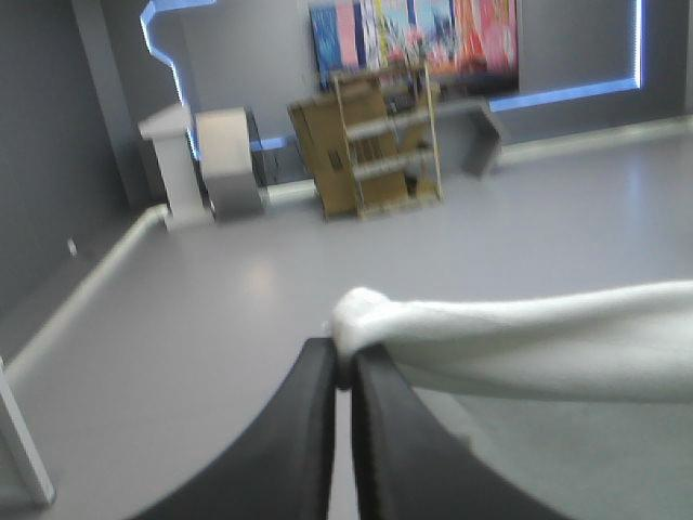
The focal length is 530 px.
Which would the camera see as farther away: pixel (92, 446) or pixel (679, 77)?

Pixel (679, 77)

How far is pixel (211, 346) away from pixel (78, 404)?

0.65 metres

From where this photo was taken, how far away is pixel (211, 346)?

2.82 metres

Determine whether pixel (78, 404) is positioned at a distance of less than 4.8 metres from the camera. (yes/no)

Yes

